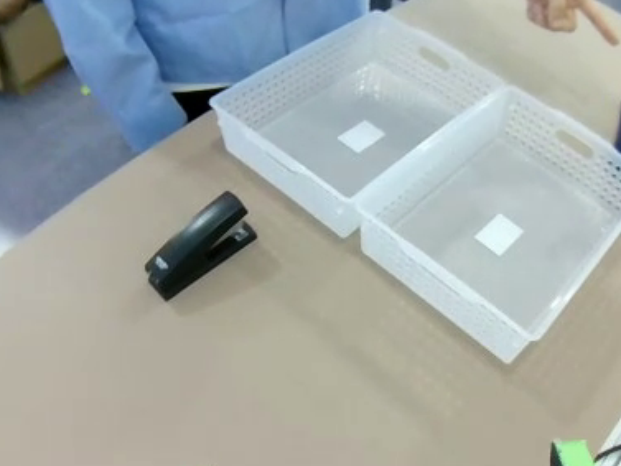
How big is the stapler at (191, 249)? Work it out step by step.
Real size: about 11.7 cm
Opposite edges: (148, 280), (246, 210)
Size in pixels = sqrt((246 - 148)^2 + (280 - 210)^2) = 120 px
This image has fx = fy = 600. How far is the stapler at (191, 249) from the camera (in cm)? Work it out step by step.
Depth = focal length * real size / size in pixels = 600 * 11.7 / 120 = 58.5 cm
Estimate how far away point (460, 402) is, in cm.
54.1
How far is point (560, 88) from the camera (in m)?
0.801
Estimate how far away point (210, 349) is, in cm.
55.4
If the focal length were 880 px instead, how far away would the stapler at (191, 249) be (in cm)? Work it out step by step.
Depth = focal length * real size / size in pixels = 880 * 11.7 / 120 = 85.8 cm
